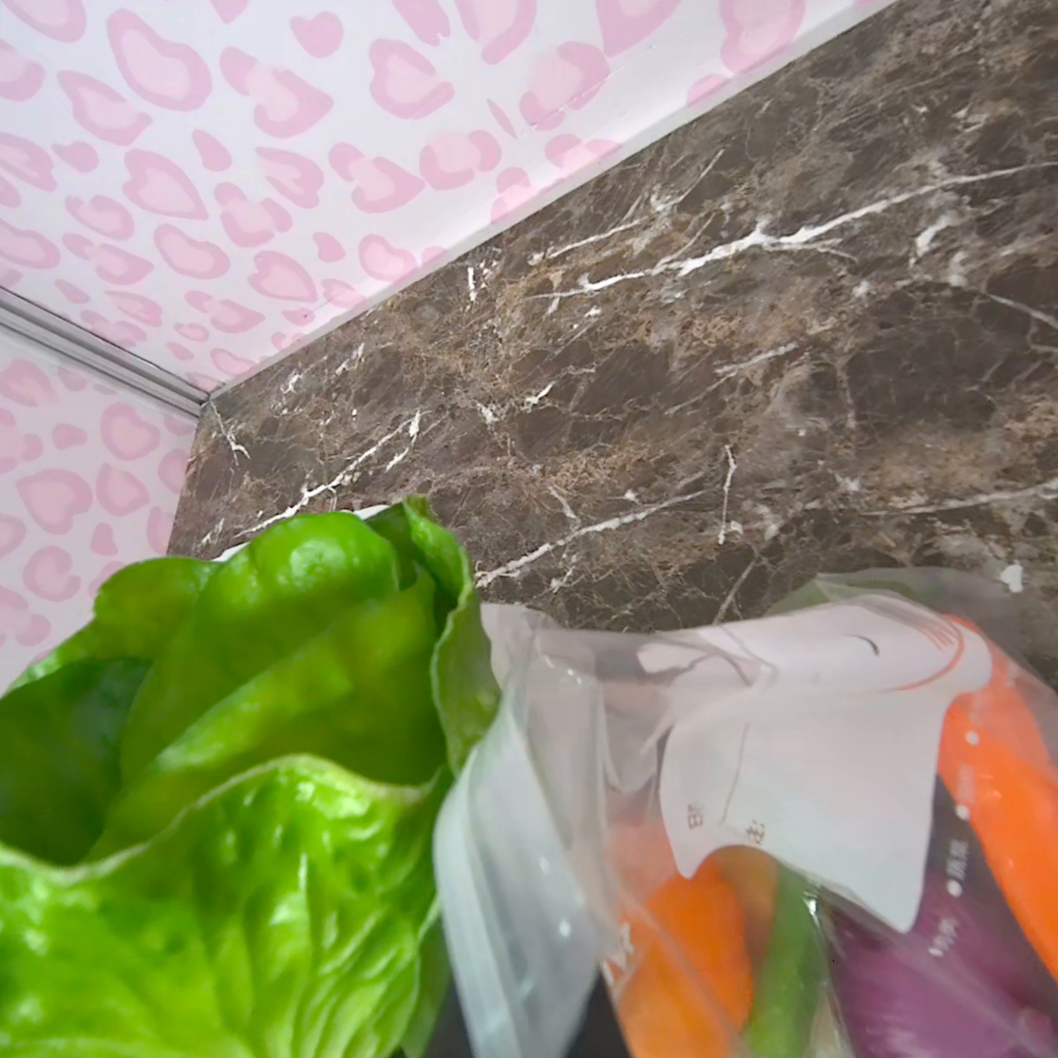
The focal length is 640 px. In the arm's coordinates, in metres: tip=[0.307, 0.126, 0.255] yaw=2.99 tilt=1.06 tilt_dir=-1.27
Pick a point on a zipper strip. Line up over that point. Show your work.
Zipper strip: at (473, 876)
Spot straight below the gripper: (515, 875)
Offset right in the image ≈ 0.005 m (measured in the arm's xy plane; from this camera angle, the point appears left of the landing spot)
Offset up in the image ≈ 0.001 m
Image right, in the arm's axes = (cos(yaw), sin(yaw)) = (cos(2.99), sin(2.99)) = (-0.989, 0.151)
Image up, in the arm's axes = (-sin(yaw), cos(yaw)) = (-0.151, -0.989)
Move = offset right * image right + offset up * image up = 0.005 * (-0.989, 0.151) + 0.001 * (-0.151, -0.989) = (-0.005, 0.000) m
Goal = tip + move = (0.307, 0.126) + (-0.005, 0.000) = (0.302, 0.126) m
Length of the move = sqrt((-0.005)^2 + 0.000^2) = 0.005 m
Lined up already (within 0.02 m)? 0.005 < 0.02, so yes
